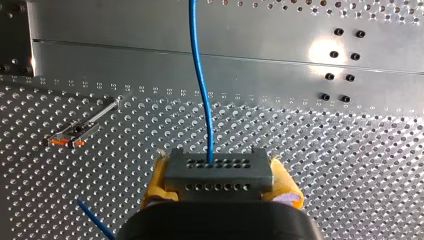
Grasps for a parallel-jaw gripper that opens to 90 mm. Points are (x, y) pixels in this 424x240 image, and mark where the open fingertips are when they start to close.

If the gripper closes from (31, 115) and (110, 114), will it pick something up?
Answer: No

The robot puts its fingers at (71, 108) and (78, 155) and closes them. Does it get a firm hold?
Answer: Yes

